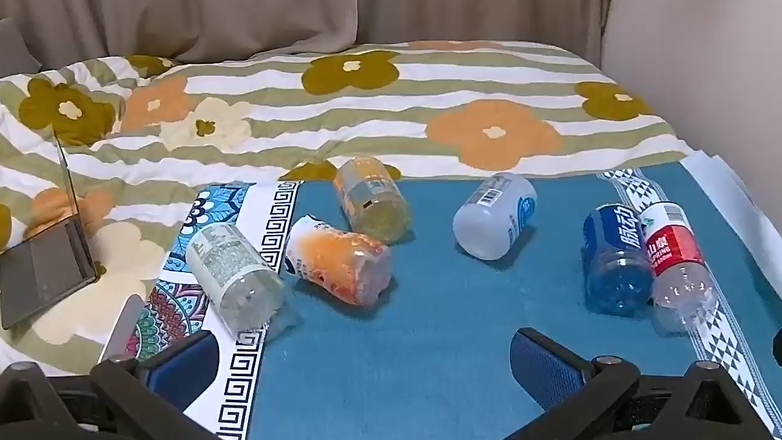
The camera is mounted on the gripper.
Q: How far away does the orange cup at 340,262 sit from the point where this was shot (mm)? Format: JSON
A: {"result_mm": 374}
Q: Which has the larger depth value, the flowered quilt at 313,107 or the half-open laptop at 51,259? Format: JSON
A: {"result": "flowered quilt"}
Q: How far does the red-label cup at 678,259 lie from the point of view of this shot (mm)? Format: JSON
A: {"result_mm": 334}
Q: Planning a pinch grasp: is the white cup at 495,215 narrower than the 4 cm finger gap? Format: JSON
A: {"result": false}
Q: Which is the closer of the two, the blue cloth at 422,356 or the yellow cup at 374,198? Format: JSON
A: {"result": "blue cloth"}
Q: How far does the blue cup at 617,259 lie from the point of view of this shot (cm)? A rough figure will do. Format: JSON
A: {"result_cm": 34}
